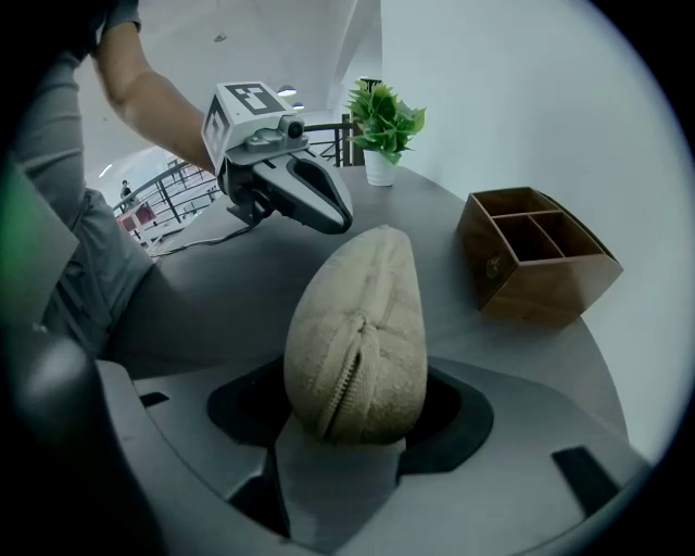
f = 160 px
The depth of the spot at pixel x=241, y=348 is 13.1 centimeters.
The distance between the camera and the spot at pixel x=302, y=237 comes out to 25.3 centimeters.
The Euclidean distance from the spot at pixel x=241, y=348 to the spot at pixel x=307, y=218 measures 13.5 centimeters.
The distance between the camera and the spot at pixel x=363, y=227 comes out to 27.2 centimeters.
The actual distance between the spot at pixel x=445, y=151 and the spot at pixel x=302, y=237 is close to 52.7 centimeters.
